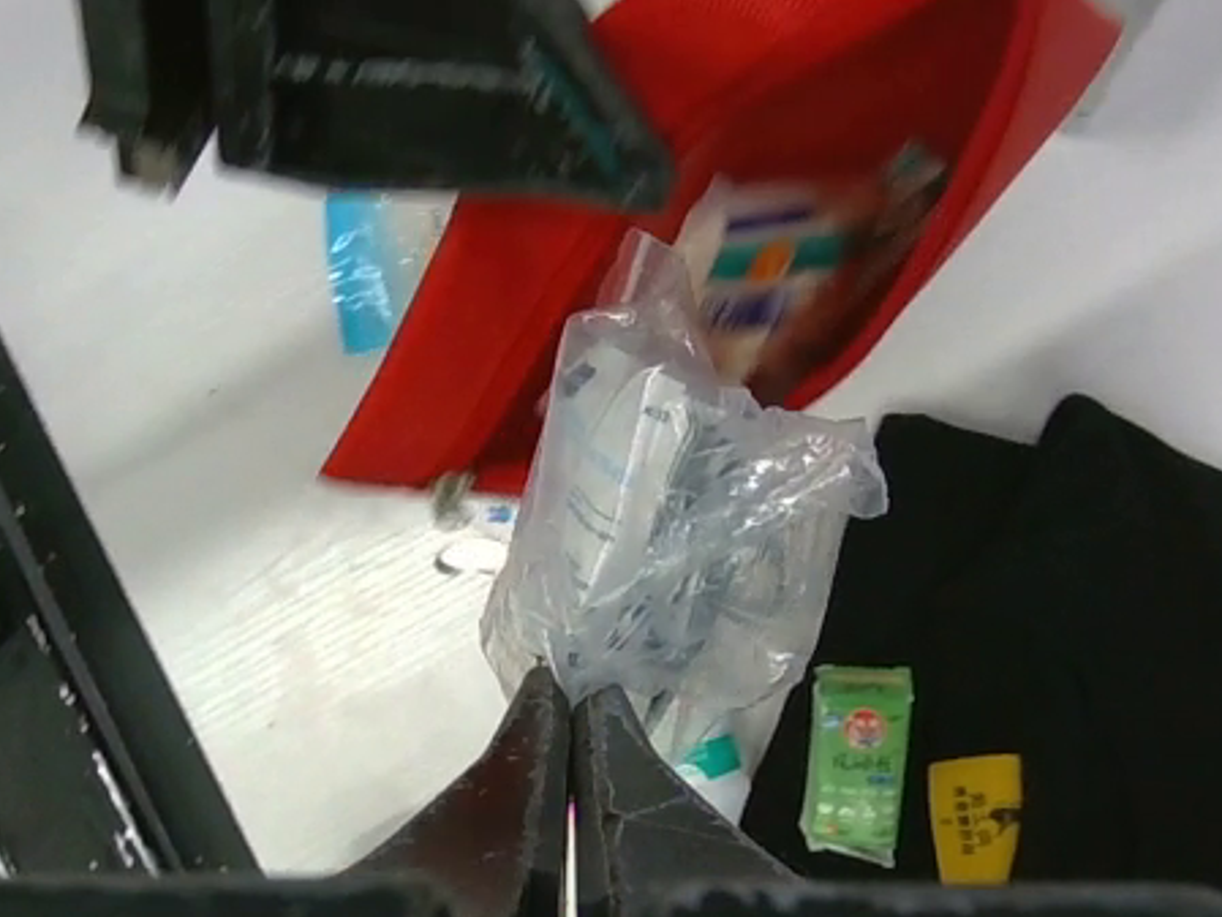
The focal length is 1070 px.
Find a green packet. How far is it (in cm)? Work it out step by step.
Pixel: (864, 706)
Endpoints: (847, 854), (865, 670)
Apparent span = √((865 − 847)² + (854 − 670)²) = 185 px
Physical span ≈ 6.8 cm
Depth = focal length × physical span ÷ apparent span = 1070 × 6.8 ÷ 185 = 39.3 cm
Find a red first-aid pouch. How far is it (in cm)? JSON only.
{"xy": [801, 44], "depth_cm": 18.9}
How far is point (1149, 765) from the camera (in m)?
0.38
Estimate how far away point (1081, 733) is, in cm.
38.1
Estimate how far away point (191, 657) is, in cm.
46.5
